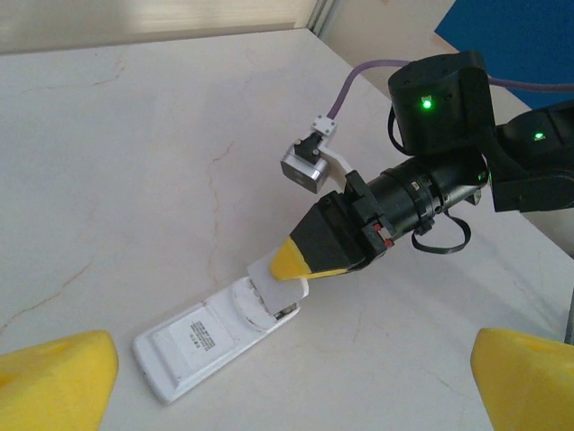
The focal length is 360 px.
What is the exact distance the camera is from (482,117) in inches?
10.18

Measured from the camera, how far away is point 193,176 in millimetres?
398

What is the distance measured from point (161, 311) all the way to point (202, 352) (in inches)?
2.09

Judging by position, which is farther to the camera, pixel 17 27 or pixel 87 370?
pixel 17 27

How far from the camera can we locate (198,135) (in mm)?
441

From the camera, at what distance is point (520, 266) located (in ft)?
1.792

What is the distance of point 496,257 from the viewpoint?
533 millimetres

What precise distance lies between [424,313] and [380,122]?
368 millimetres

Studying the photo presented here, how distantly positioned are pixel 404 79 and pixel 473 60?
48 millimetres

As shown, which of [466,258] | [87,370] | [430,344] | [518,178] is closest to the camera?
[87,370]

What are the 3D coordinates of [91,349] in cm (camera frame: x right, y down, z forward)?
(-4.7, 3.2, 8.4)

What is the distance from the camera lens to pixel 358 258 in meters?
0.285

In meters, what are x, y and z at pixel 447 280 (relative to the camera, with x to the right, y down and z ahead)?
(0.208, 0.084, 0.459)

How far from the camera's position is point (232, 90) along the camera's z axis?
524mm

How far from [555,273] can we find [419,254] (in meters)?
0.285

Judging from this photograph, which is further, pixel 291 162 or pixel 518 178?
pixel 291 162

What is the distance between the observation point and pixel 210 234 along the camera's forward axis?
0.361 metres

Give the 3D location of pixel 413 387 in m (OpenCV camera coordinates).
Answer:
(0.125, 0.169, 0.347)

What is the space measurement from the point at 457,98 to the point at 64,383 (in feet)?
0.907

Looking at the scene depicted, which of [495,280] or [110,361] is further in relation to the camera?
[495,280]

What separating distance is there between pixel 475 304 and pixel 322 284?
0.221 m

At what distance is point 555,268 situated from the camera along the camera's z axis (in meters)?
0.581

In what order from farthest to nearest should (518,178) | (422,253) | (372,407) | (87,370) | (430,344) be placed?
(422,253), (430,344), (372,407), (518,178), (87,370)
